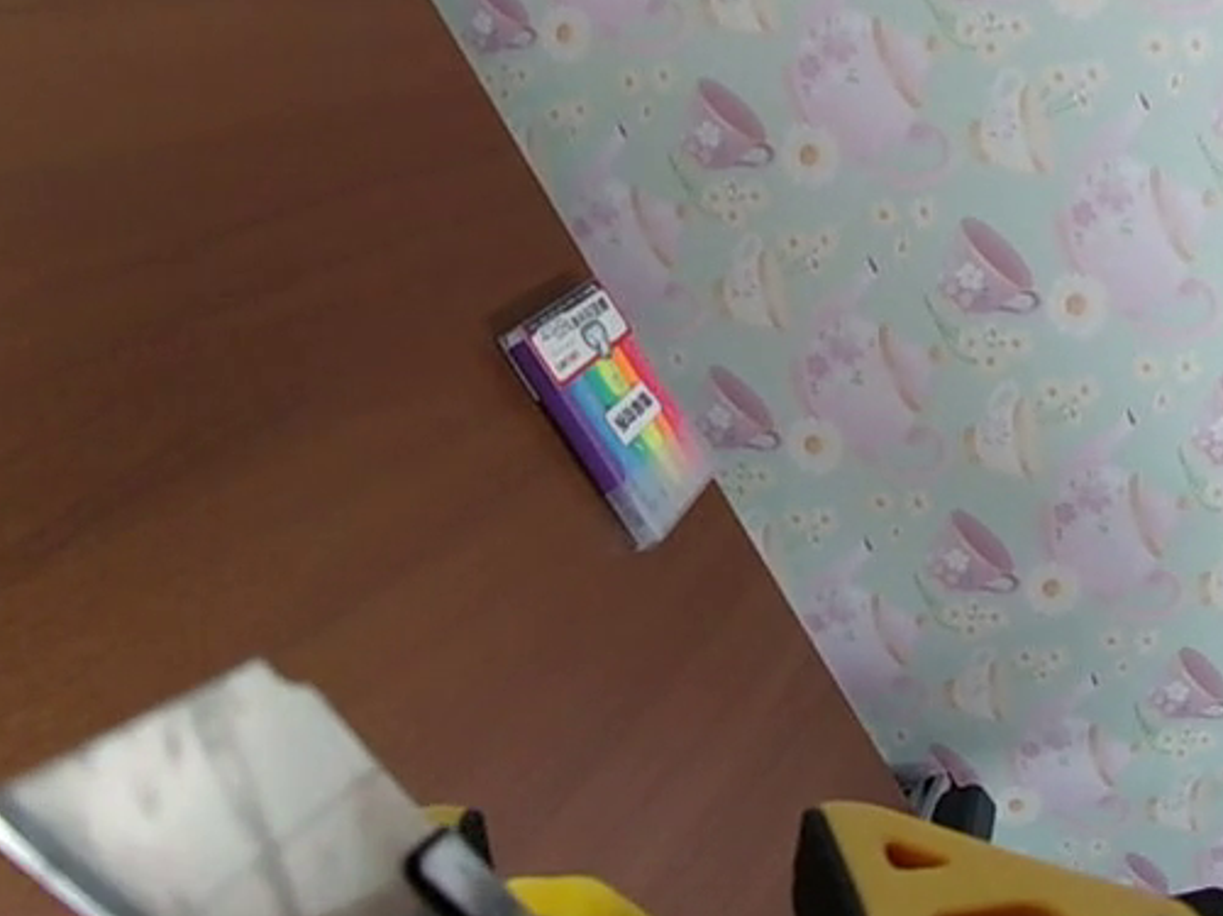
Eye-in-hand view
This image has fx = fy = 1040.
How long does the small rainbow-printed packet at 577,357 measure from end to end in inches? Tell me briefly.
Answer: About 5.4 inches.
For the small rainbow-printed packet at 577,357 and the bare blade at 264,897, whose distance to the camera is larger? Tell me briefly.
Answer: Farther: the small rainbow-printed packet
